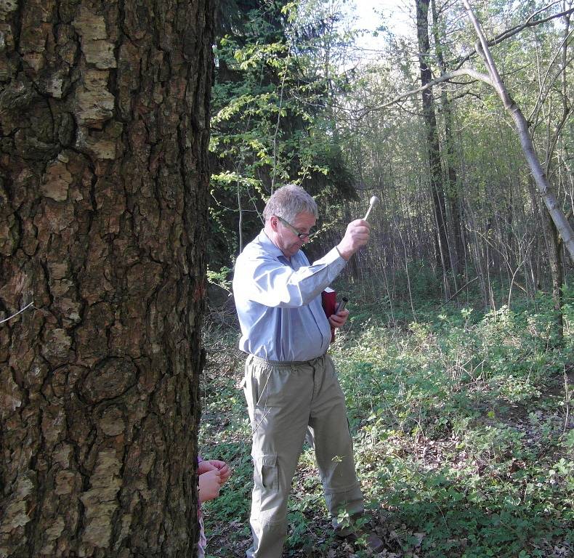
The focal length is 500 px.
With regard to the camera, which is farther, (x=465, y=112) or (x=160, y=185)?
(x=465, y=112)

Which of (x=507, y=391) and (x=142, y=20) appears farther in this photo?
(x=507, y=391)

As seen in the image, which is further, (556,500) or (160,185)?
(556,500)

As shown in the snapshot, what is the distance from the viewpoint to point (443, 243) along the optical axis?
12.8 metres

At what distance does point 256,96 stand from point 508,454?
5321 millimetres

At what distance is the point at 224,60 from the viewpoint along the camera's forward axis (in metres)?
7.42

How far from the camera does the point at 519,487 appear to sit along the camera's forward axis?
3053 mm

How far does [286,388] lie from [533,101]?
757 cm

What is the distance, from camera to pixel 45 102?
97 cm

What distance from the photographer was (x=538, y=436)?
3691 millimetres

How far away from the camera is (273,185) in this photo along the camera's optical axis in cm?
678

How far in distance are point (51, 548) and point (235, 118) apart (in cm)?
831

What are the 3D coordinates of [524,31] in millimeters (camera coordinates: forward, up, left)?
(6973, 3482, -3339)

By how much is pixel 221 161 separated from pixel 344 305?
22.5 feet

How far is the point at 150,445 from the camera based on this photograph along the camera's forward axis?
111 cm

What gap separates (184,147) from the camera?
44.9 inches

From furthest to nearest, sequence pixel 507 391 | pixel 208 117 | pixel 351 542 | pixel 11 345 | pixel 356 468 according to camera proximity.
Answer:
pixel 507 391, pixel 356 468, pixel 351 542, pixel 208 117, pixel 11 345

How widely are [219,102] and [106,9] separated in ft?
21.7

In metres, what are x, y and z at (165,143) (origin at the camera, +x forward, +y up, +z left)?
(1.10, 0.30, 0.27)

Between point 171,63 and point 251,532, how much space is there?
272 cm

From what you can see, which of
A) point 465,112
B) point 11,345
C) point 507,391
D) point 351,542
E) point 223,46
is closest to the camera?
point 11,345

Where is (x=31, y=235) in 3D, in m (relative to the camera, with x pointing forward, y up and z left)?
(0.98, 0.09, 0.51)

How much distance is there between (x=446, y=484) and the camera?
3.15 meters
